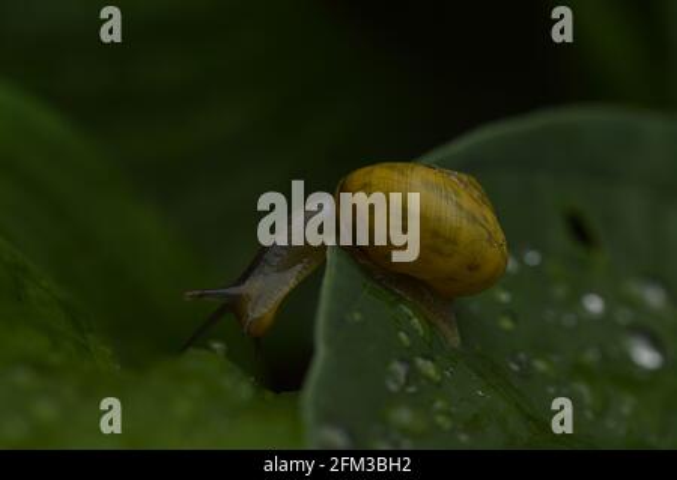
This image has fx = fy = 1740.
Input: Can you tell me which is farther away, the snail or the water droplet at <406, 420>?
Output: snail
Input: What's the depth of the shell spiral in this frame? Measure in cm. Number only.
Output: 19.4
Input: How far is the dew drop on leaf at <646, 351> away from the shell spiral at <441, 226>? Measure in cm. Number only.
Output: 3.7
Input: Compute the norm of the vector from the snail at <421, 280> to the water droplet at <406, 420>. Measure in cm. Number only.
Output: 3.4
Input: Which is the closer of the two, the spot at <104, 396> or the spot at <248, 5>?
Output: spot at <104, 396>
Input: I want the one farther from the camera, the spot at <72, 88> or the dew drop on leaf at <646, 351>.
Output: spot at <72, 88>
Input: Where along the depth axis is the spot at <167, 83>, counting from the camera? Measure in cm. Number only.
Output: 28.6
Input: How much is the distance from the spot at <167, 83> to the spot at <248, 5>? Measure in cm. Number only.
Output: 2.0
